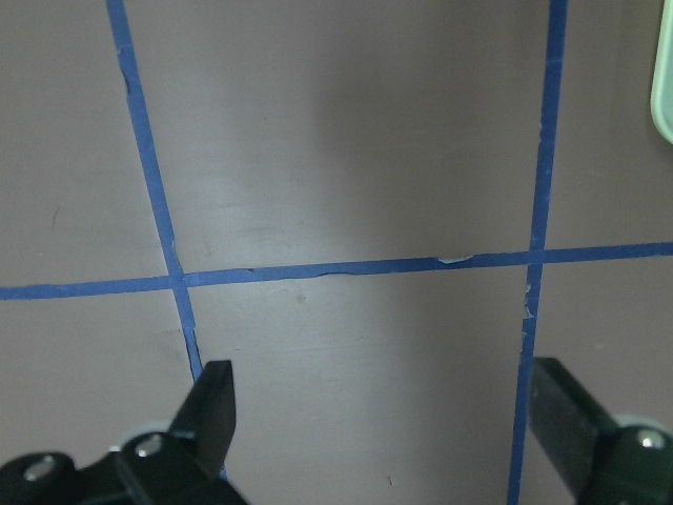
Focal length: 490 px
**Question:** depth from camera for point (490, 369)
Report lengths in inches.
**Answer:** Approx. 14.2 in.

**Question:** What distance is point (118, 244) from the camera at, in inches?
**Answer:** Approx. 12.7 in.

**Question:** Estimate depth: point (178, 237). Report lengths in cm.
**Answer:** Approx. 32.1 cm.

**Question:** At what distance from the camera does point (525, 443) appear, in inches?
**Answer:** Approx. 15.3 in.

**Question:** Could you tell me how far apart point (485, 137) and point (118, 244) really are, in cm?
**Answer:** Approx. 24.4 cm.

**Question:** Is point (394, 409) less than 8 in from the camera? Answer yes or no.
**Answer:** No.

